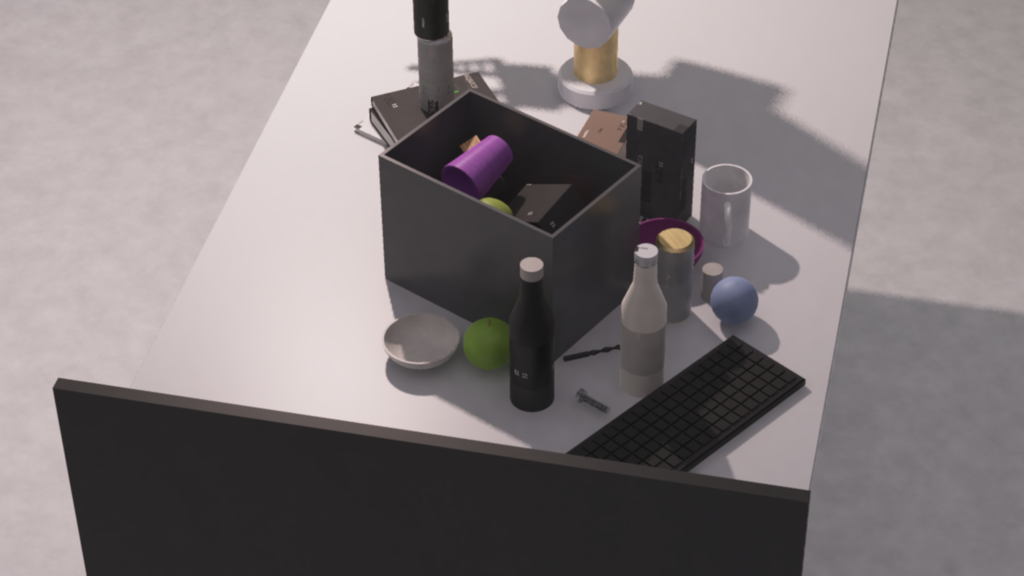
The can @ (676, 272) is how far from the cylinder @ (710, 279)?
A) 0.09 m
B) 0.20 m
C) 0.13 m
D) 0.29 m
A
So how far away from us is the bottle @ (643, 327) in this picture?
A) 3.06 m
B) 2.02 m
A
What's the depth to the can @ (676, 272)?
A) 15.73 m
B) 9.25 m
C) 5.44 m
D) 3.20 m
D
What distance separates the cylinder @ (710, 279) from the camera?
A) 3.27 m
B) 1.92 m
A
